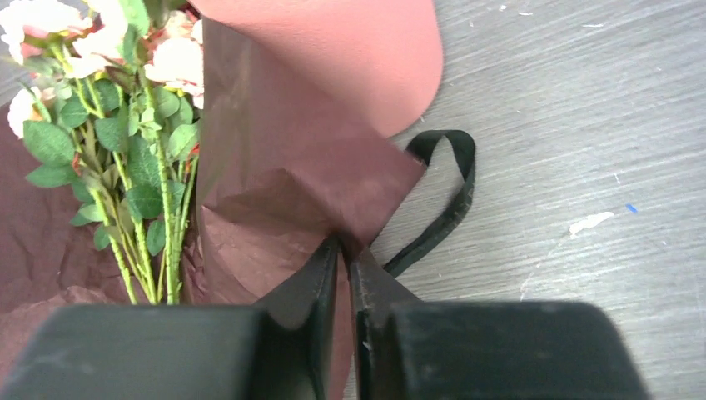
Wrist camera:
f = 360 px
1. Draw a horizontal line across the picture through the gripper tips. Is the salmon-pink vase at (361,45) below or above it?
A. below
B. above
B. above
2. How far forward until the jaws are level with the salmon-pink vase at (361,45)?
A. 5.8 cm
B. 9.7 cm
B. 9.7 cm
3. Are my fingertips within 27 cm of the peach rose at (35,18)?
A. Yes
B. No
B. No
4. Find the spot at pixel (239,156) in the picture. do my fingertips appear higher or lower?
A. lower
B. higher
A. lower
